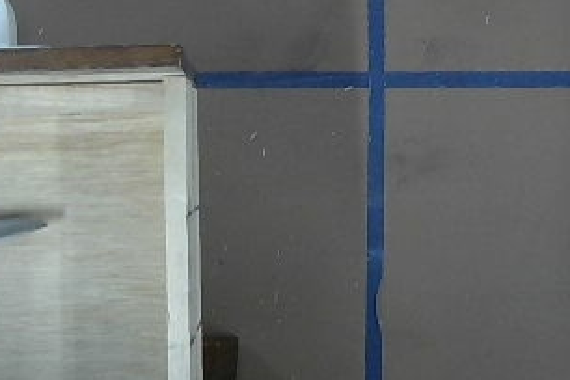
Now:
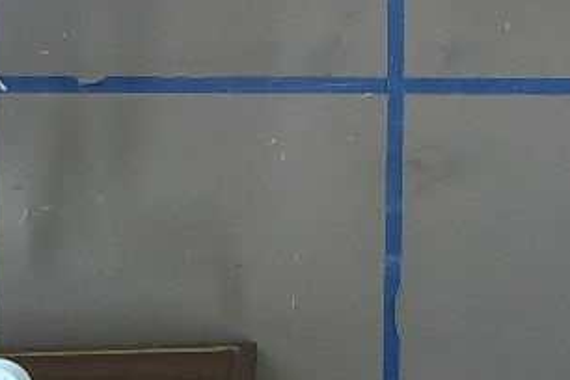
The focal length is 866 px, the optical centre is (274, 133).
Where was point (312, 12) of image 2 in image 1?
[292, 5]
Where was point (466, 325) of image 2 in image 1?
[448, 318]
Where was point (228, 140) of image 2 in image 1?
[208, 135]
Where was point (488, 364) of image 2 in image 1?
[470, 357]
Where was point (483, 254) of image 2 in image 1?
[464, 247]
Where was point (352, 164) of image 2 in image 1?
[334, 159]
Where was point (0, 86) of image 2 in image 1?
out of view
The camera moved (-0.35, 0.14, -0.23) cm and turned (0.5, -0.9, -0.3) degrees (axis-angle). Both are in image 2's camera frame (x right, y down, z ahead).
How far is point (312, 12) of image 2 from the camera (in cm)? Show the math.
Match in image 1: (292, 5)
Lens distortion: small
Without the rotation = (292, 5) rotated by (-0.5, 0.9, 0.3) degrees = (306, 13)
Parallax in x = 306 - 312 = -6 px, too small to triangulate
Depth ≈ 51.3 cm
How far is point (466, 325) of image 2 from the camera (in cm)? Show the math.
Match in image 1: (448, 318)
Lens distortion: small
Without the rotation = (448, 318) rotated by (-0.5, 0.9, 0.3) degrees = (462, 327)
Parallax in x = 462 - 466 = -4 px, too small to triangulate
Depth ≈ 51.8 cm
